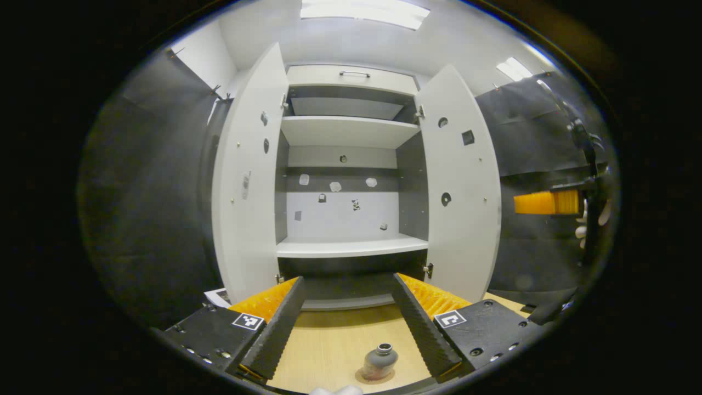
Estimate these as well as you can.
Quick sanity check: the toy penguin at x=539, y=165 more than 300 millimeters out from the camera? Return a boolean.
not visible
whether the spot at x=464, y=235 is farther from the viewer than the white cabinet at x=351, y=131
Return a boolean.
false
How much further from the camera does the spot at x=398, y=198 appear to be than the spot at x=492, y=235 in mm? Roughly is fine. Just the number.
495
